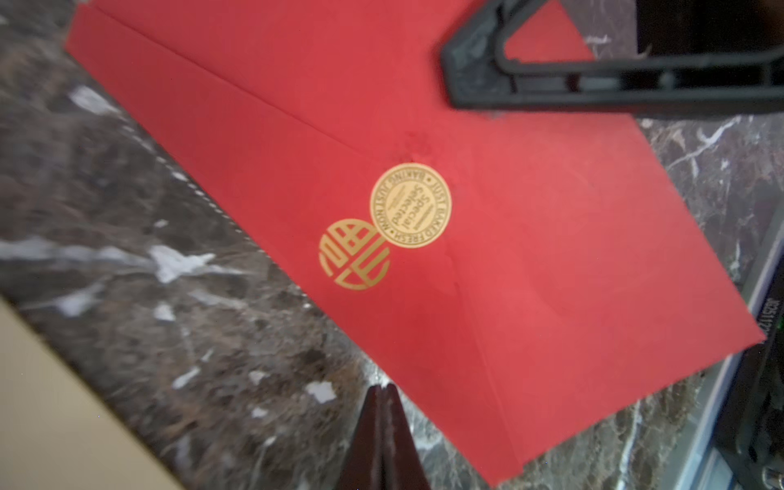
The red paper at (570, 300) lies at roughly 96 millimetres from the camera.
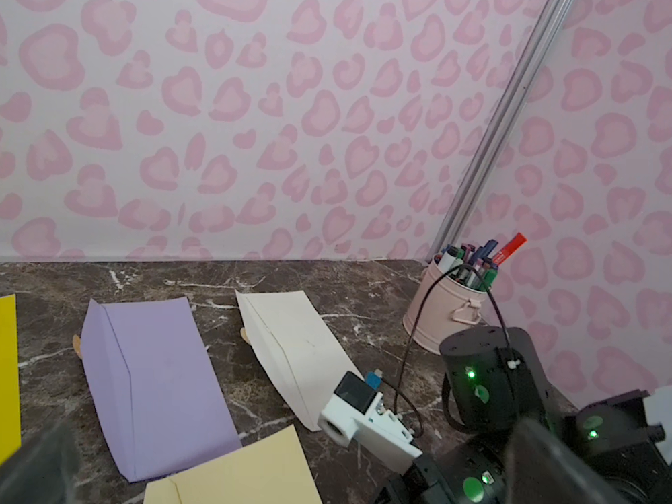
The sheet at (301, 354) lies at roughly 586 millimetres from the camera.
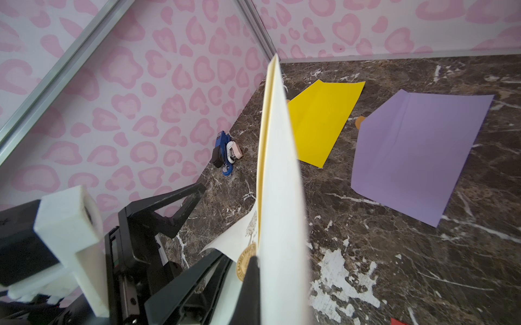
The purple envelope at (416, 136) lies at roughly 323 millimetres from the camera.
